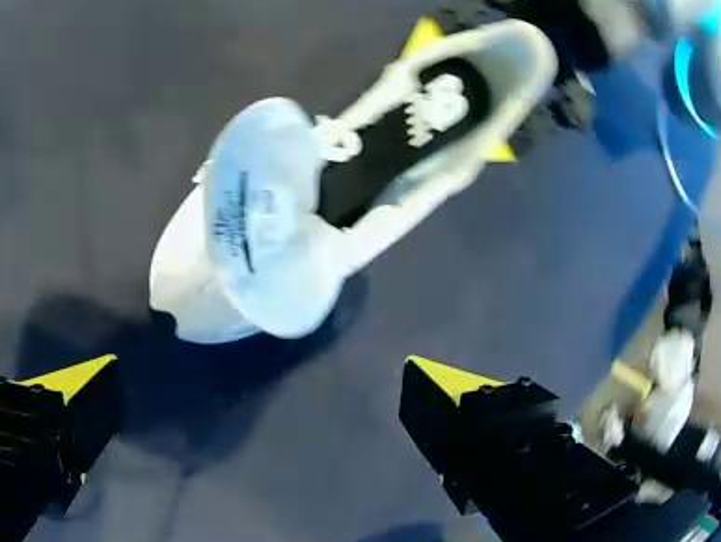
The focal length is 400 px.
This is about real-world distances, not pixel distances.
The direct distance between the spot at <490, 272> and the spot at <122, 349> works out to 30.2 centimeters.
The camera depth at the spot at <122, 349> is 24.6 centimeters.
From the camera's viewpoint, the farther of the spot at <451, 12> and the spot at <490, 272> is the spot at <490, 272>.
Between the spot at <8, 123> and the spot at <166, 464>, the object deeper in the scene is the spot at <166, 464>.
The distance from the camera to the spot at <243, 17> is 24.3 centimeters.
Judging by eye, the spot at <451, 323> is 32.5 centimeters from the camera.
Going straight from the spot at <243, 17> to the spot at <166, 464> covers 36.2 centimeters.
